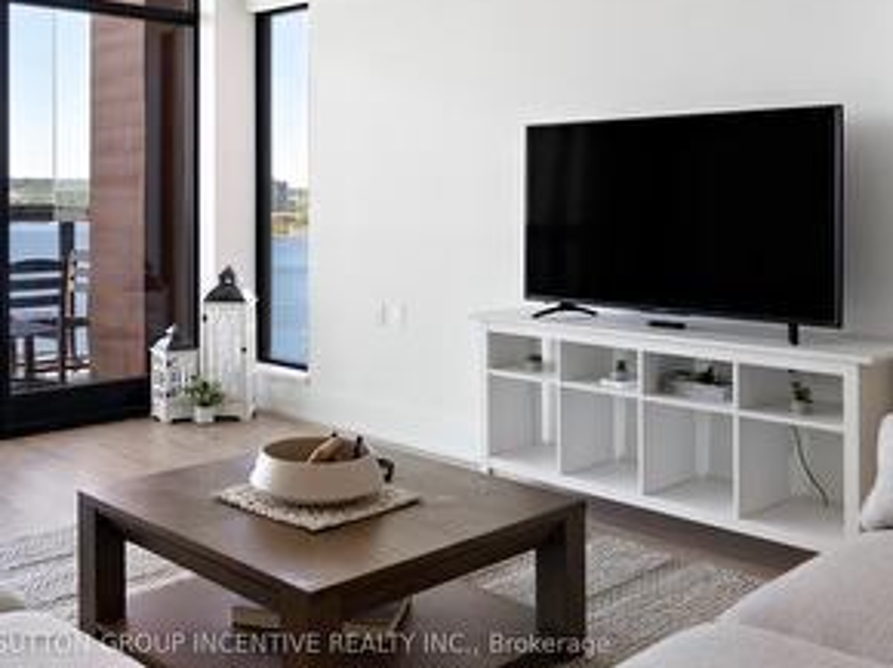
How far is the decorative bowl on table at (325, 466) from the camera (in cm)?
246.9
